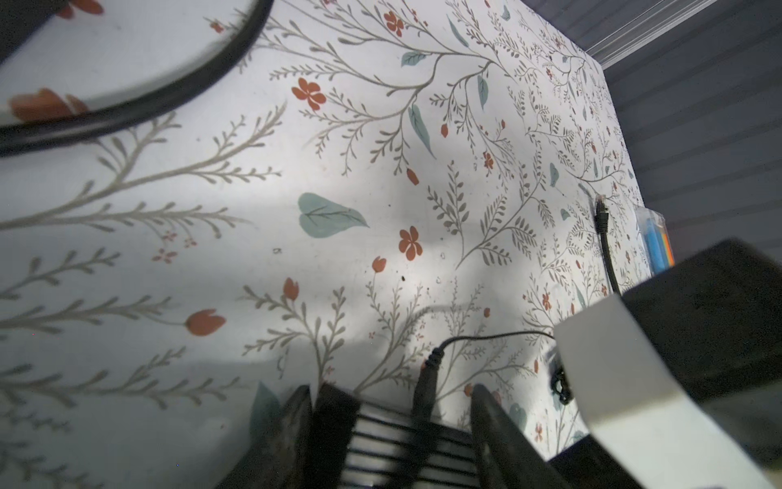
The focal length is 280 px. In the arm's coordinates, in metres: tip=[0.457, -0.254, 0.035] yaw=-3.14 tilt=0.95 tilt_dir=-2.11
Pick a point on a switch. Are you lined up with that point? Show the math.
Switch: at (402, 440)
Spot straight below the gripper: (358, 393)
Error right in the image ~ 0.006 m
Error up in the image ~ -0.011 m
Image right, in the arm's axes = (cos(yaw), sin(yaw)) = (cos(-3.14), sin(-3.14)) = (-1.000, -0.002)
Image up, in the arm's axes = (-sin(yaw), cos(yaw)) = (0.002, -1.000)
Move = error right * image right + error up * image up = 0.006 * (-1.000, -0.002) + (-0.011) * (0.002, -1.000) = (-0.006, 0.011) m
Goal = tip + move = (0.457, -0.254) + (-0.006, 0.011) = (0.451, -0.243) m
Distance to move = sqrt((-0.006)**2 + 0.011**2) = 0.013 m
Lined up (within 0.02 m)? 0.013 < 0.02, so yes
